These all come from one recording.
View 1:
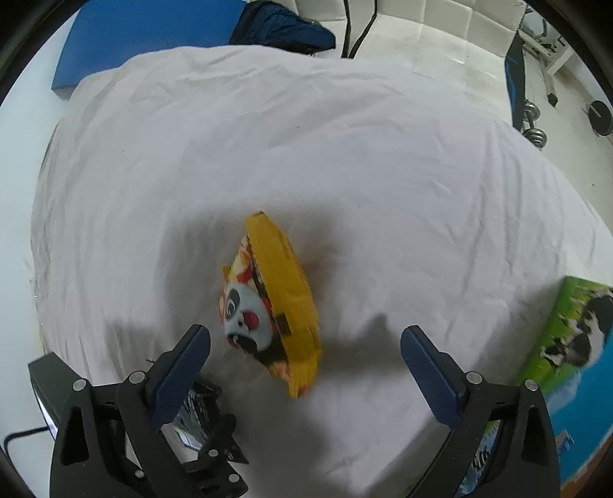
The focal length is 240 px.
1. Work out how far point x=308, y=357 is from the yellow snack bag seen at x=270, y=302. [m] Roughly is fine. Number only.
0.03
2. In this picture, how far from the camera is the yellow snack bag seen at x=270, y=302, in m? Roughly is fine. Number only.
0.10
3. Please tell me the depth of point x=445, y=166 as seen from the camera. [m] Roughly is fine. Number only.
0.12
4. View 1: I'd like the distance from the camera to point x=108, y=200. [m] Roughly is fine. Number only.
0.18
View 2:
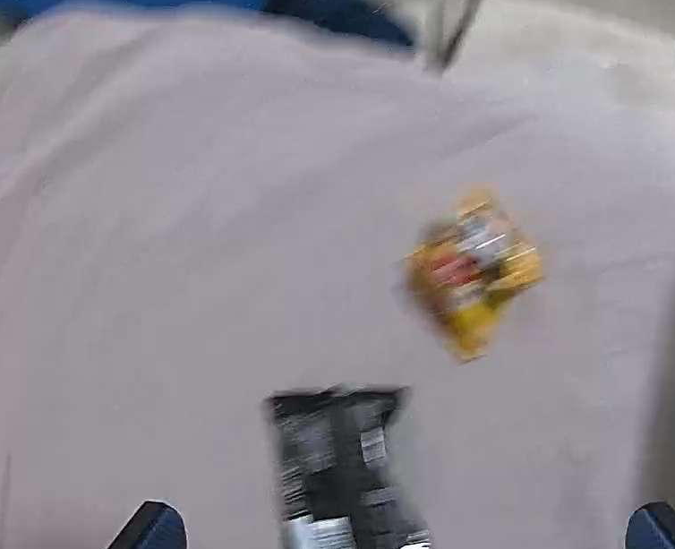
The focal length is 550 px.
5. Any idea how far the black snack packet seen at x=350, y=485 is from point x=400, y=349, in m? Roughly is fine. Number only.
0.09
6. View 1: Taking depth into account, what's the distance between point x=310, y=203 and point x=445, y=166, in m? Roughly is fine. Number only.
0.09
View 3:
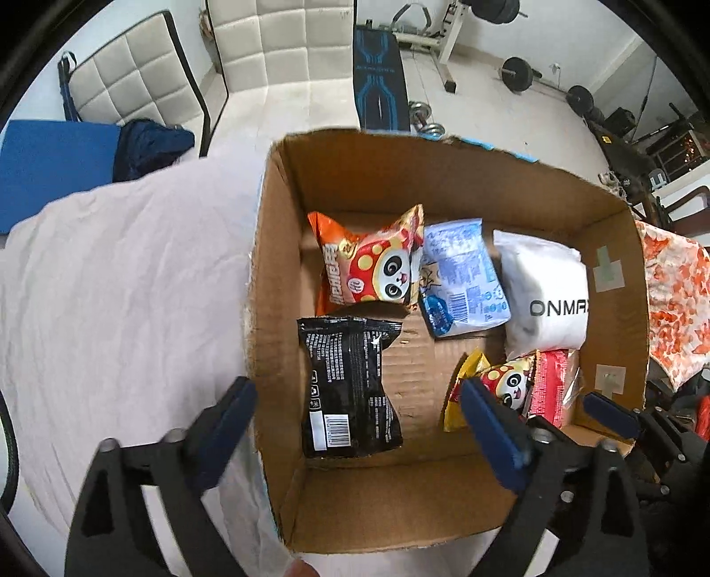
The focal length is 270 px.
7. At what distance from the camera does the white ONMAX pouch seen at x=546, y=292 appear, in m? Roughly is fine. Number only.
0.19
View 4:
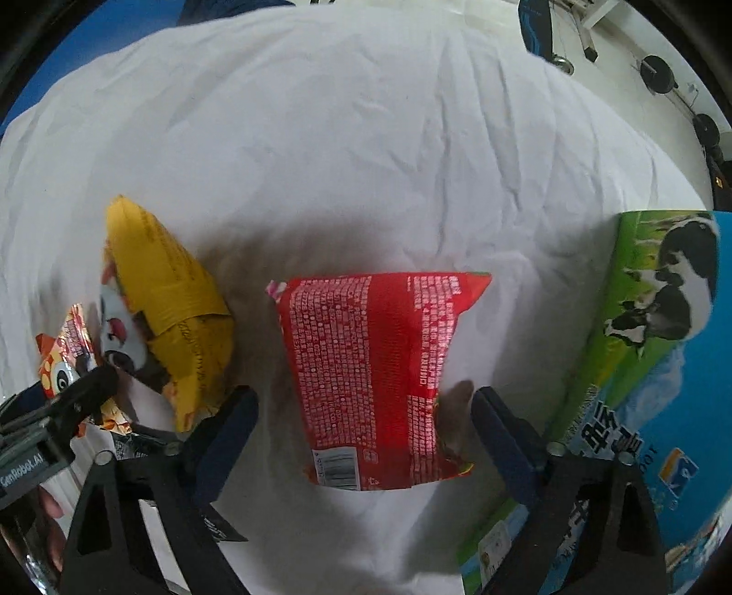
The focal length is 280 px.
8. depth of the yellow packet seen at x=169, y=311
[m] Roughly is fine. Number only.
0.08
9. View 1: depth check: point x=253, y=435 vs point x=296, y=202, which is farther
point x=253, y=435
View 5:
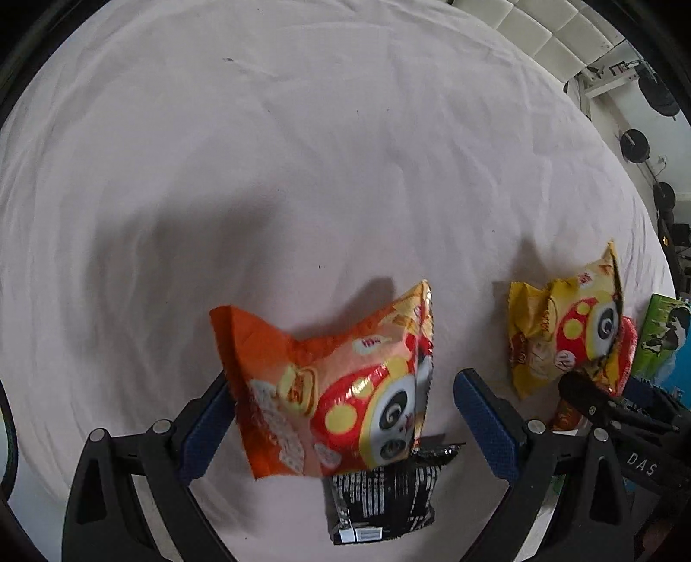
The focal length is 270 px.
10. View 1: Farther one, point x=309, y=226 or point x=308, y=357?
point x=309, y=226
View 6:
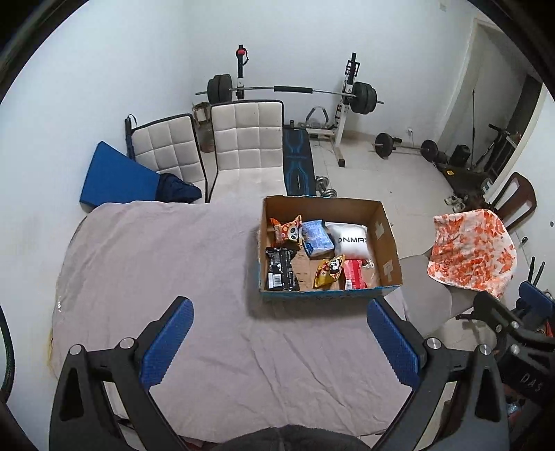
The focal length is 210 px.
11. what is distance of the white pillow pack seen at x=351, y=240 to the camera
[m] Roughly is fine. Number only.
0.55
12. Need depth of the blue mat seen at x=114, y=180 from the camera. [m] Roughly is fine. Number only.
0.75
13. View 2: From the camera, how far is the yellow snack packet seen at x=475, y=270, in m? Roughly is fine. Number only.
0.32
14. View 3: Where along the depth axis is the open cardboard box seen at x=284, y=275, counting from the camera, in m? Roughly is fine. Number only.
0.18
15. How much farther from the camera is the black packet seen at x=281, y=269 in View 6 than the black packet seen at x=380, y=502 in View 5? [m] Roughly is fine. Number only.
0.43
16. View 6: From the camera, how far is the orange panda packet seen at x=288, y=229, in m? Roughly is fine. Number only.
0.57
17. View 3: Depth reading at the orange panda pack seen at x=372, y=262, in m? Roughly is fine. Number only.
0.19
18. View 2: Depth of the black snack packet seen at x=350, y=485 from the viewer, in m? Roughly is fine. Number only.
0.30
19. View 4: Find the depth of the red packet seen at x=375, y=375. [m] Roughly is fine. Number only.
0.09
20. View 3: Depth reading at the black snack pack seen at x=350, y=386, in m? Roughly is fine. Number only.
0.21
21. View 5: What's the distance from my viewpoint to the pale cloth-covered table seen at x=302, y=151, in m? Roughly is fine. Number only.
0.09
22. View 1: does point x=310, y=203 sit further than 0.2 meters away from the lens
no
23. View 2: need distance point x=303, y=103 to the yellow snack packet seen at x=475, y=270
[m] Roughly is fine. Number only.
0.21
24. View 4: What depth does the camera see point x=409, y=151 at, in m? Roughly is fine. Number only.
0.10
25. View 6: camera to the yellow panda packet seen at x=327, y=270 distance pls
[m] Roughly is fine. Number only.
0.52
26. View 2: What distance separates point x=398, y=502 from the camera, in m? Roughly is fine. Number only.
0.30
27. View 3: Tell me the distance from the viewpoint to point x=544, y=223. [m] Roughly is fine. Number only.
0.24
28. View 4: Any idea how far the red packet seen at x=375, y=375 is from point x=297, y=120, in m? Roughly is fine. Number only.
0.11
